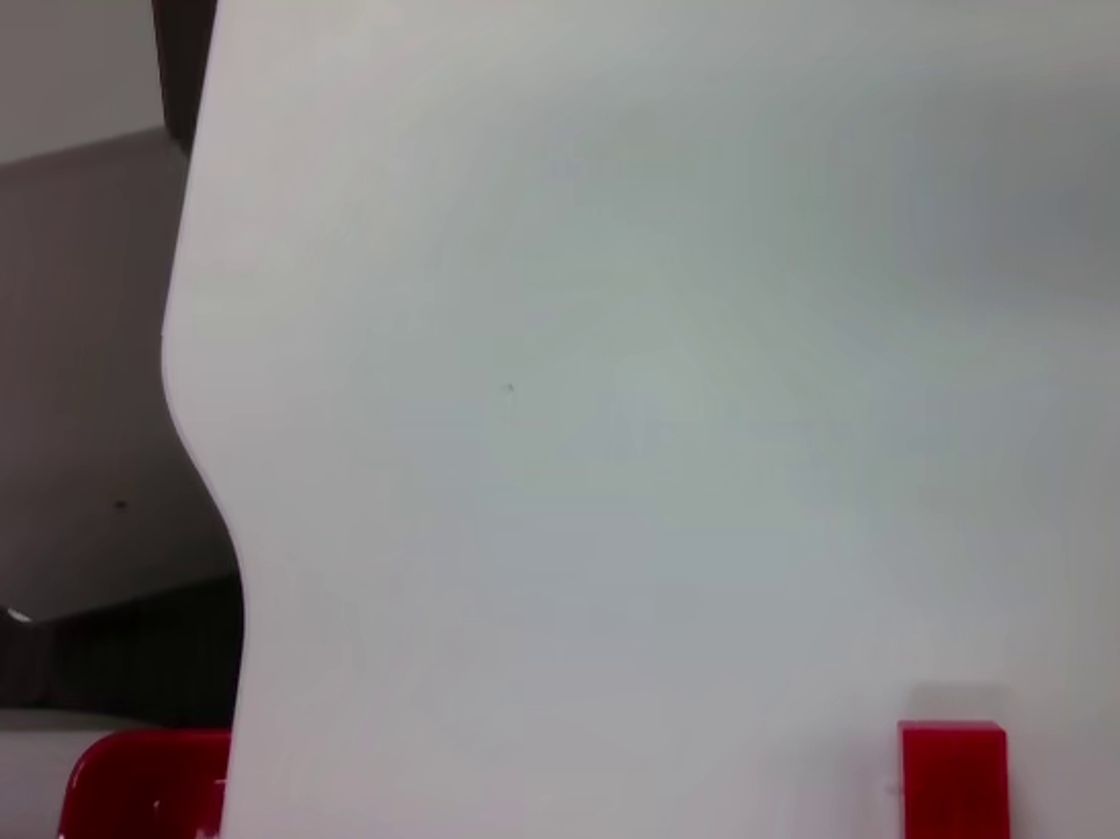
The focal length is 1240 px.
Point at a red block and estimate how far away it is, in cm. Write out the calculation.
Position in the image: (953, 762)
Endpoints: (903, 790), (1006, 790)
Span in the image = 1006 - 903 = 103 px
Actual span ≈ 1.6 cm
Depth = focal length · actual span / span in the image = 1240 · 1.6 / 103 = 19.3 cm
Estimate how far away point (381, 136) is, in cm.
25.6
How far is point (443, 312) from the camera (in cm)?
23.9
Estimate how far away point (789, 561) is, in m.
0.21
